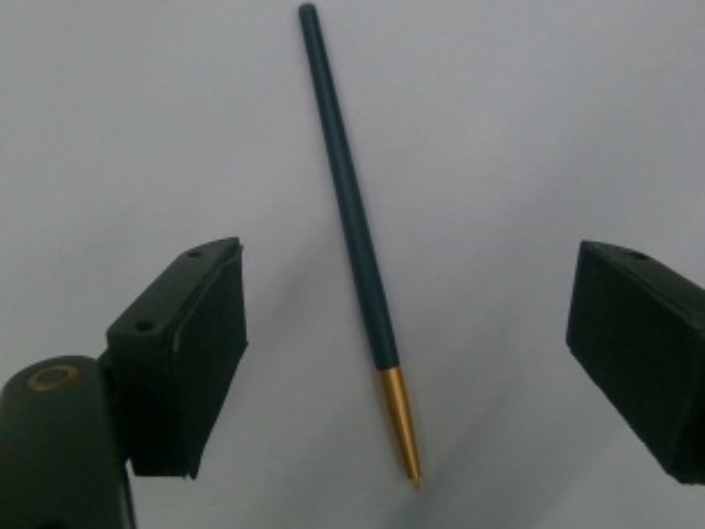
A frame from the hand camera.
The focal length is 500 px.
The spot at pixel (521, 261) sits 16 centimeters from the camera.
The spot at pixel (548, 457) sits 16 centimeters from the camera.
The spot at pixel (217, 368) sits 9 centimeters from the camera.
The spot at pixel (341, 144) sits 15 centimeters from the camera.
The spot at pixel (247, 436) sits 15 centimeters from the camera.
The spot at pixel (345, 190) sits 15 centimeters from the camera.
